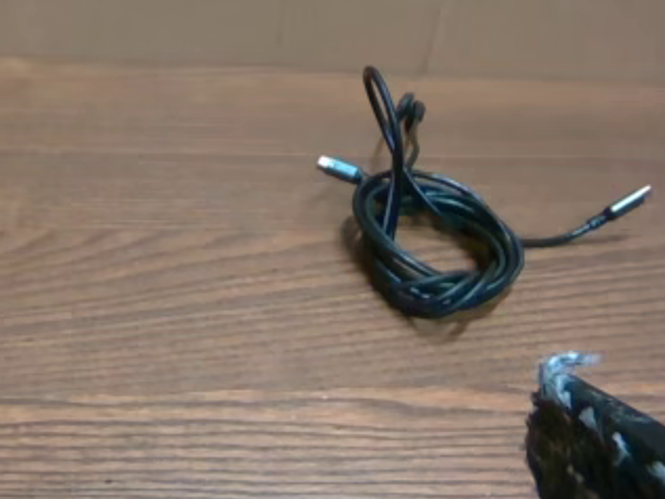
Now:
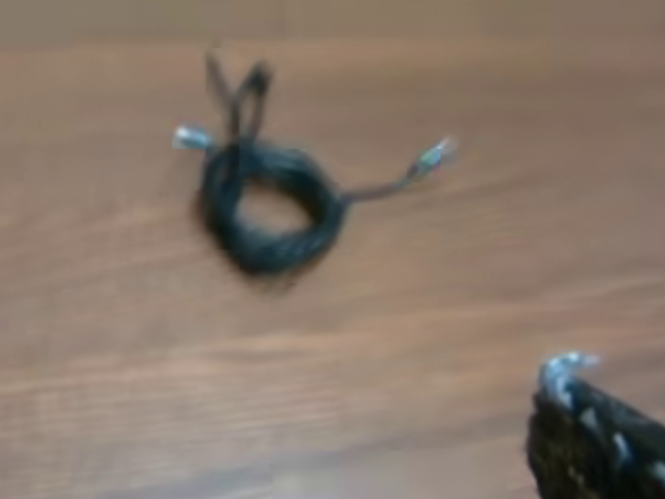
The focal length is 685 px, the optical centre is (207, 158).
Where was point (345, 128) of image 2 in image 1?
[507, 168]
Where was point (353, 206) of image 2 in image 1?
[528, 251]
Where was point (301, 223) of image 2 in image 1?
[466, 264]
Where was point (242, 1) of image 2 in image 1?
[388, 31]
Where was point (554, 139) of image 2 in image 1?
out of view
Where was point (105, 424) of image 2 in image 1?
[240, 470]
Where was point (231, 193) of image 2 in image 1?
[386, 225]
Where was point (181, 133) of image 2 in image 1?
[323, 161]
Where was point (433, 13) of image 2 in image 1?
[601, 55]
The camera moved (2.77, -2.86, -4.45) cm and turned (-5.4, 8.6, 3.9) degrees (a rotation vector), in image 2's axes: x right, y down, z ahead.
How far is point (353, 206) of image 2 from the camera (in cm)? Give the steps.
Same point in image 1: (528, 251)
Lens distortion: small
With the camera's turn undone = (528, 251) rotated by (5.4, -8.6, -3.9) degrees = (411, 165)
Disparity in x = 411 − 353 = 58 px
Pixels from centre = 411 − 207 = 204 px
Depth = (focal length × move right − pixels from centre × move ahead) ÷ disparity = (685 × 2.77 − 204 × (-4.45)) ÷ 58 = (1897.45 − (-907.8)) ÷ 58 = 2805.25 ÷ 58 = 48.4 cm
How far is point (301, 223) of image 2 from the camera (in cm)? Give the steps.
Same point in image 1: (466, 264)
Lens distortion: small
With the camera's turn undone = (466, 264) rotated by (5.4, -8.6, -3.9) degrees = (356, 182)
Disparity in x = 356 − 301 = 55 px
Pixels from centre = 356 − 207 = 149 px
Depth = (focal length × move right − pixels from centre × move ahead) ÷ disparity = (685 × 2.77 − 149 × (-4.45)) ÷ 55 = (1897.45 − (-663.05)) ÷ 55 = 2560.5 ÷ 55 = 46.6 cm
